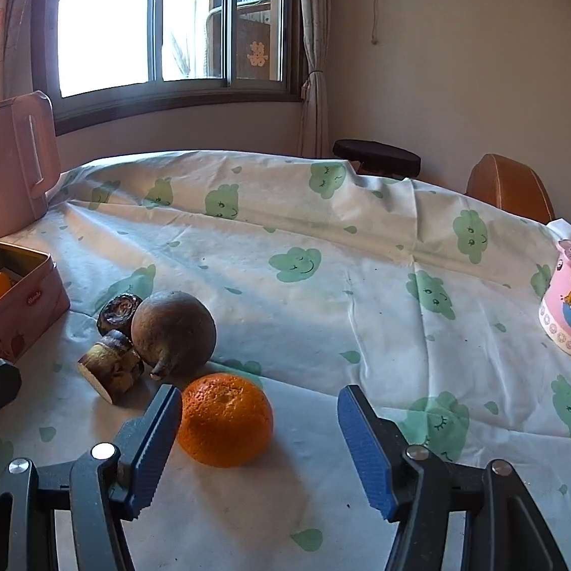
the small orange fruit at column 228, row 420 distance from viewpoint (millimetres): 122
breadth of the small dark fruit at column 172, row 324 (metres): 0.044
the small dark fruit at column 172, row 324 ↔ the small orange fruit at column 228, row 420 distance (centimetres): 5.9
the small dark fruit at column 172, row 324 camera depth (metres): 0.154
